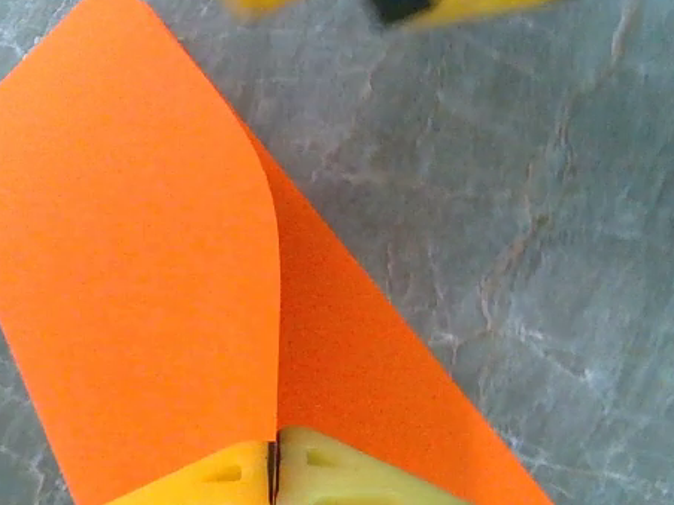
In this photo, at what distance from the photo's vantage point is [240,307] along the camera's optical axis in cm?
15.0

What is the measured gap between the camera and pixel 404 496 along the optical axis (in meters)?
0.071

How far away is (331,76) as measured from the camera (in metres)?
0.171

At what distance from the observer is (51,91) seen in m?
0.183

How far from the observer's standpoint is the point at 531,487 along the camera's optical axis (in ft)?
0.437

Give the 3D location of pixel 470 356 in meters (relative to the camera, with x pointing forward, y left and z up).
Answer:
(0.143, -0.031, -0.025)

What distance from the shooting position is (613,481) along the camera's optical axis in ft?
0.430

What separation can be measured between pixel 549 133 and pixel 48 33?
170mm

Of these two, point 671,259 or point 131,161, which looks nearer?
point 671,259

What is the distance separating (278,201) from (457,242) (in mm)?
48

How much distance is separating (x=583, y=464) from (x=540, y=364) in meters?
0.023

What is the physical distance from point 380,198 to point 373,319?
0.033 m

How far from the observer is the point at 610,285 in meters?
0.141

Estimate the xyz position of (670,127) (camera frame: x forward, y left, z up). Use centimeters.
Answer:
(14.8, -8.0, 3.0)

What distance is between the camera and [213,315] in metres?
0.150

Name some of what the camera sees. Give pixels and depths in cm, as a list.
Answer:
- orange paper (136, 261): 15.9 cm

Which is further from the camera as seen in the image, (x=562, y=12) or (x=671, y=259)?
(x=562, y=12)
